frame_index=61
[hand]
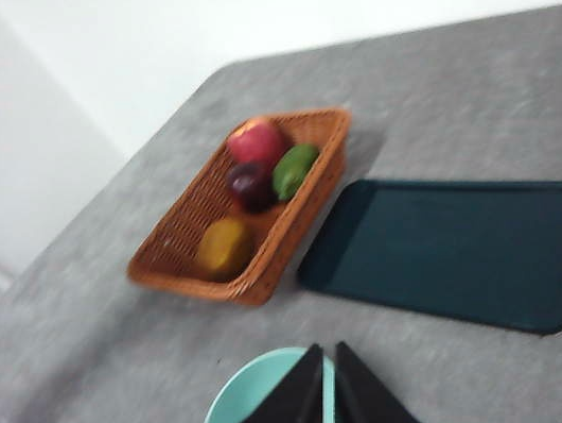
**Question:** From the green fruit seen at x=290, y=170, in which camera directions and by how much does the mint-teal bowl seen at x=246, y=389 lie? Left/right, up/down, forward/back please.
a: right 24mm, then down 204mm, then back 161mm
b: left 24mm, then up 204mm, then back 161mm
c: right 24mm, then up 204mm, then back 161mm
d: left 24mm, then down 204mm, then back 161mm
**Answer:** d

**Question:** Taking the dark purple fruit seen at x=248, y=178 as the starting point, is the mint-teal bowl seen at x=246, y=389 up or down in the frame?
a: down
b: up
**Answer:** a

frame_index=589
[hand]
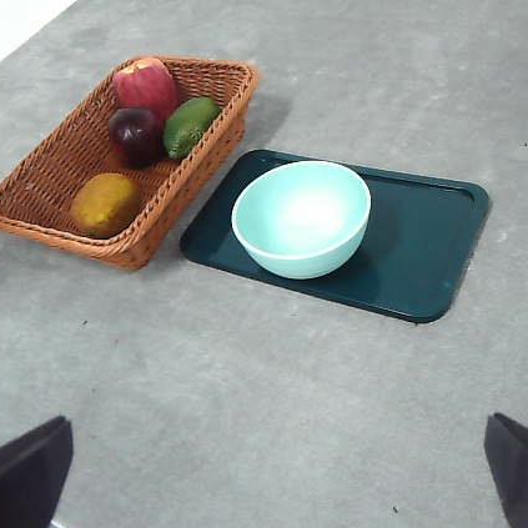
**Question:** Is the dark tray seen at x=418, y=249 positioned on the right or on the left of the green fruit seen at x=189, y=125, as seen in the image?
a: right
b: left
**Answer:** a

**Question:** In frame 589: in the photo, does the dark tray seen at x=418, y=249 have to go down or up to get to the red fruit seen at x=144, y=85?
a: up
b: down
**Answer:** a

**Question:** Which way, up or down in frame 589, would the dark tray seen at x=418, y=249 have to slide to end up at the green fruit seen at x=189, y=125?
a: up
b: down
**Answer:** a

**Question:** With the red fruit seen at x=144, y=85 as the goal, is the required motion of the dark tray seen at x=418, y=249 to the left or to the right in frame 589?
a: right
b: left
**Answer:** b

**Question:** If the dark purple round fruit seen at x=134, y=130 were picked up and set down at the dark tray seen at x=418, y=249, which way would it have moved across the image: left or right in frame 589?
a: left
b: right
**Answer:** b

